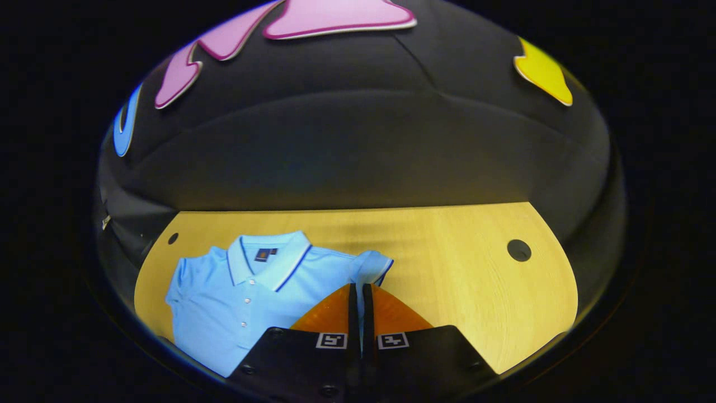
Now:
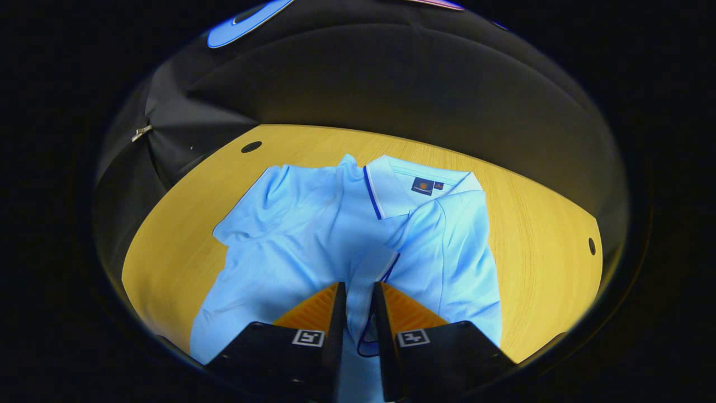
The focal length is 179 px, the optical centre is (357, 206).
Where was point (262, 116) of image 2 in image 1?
[177, 206]
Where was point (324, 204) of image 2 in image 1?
[205, 280]
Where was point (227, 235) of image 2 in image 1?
[169, 301]
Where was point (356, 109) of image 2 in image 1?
[217, 197]
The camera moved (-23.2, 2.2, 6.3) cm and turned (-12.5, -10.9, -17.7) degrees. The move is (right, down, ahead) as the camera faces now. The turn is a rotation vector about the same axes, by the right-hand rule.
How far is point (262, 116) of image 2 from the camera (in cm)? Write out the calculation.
Same point in image 1: (177, 206)
Lens distortion: too large to triangulate
Estimated depth ≈ 38.2 cm
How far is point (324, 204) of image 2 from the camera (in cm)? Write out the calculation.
Same point in image 1: (205, 280)
Lens distortion: too large to triangulate
Estimated depth ≈ 21.7 cm
